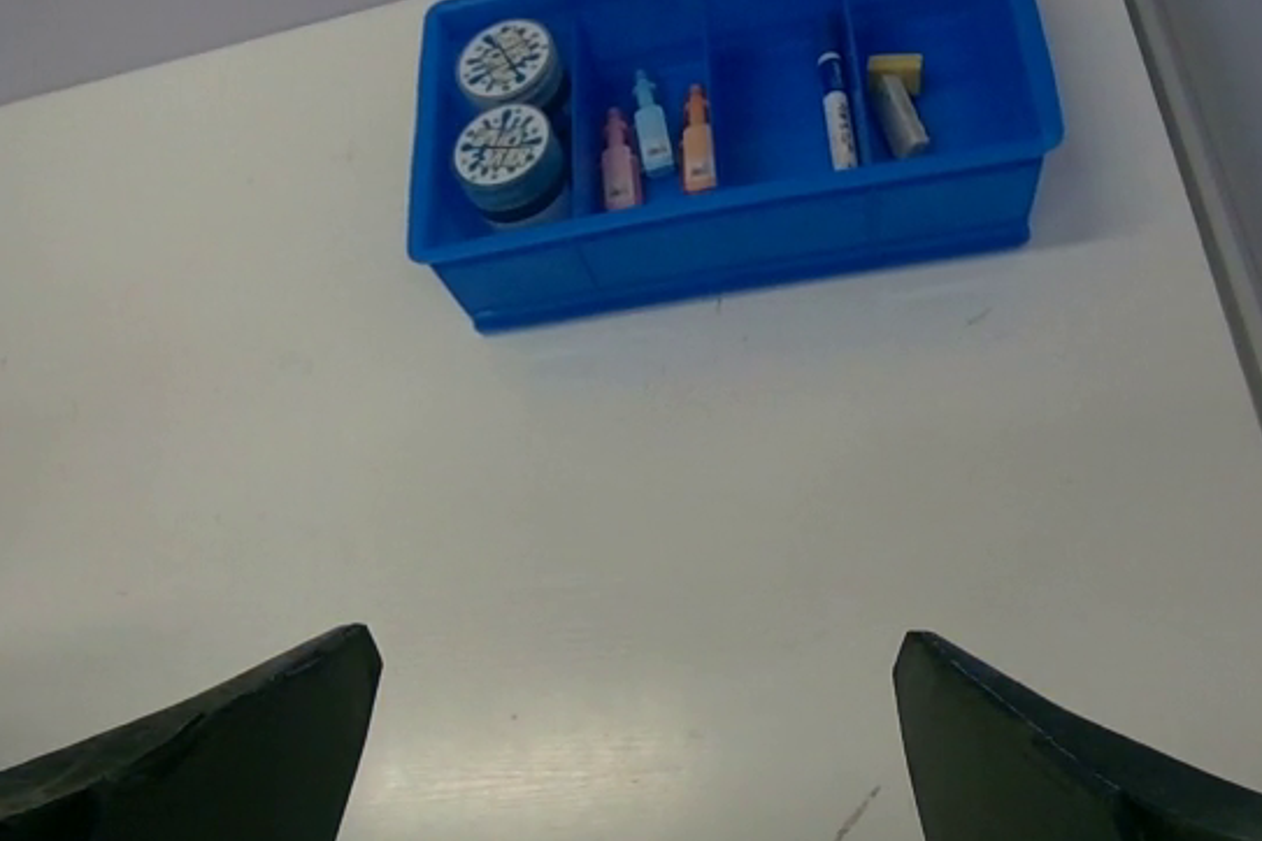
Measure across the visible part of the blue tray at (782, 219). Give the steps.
Real span ≈ 34.7 cm
Opposite edges: (413, 171), (1050, 67)
Span in the image = √((1050 - 413)² + (171 - 67)²) = 645 px
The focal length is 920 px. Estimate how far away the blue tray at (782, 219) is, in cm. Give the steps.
Distance = focal length × real span / span in the image = 920 × 34.7 / 645 = 49.5 cm
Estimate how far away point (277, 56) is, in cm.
70.5
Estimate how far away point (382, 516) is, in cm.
55.1
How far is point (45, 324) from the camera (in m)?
0.67
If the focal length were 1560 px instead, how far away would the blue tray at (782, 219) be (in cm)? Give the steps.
Distance = focal length × real span / span in the image = 1560 × 34.7 / 645 = 83.9 cm
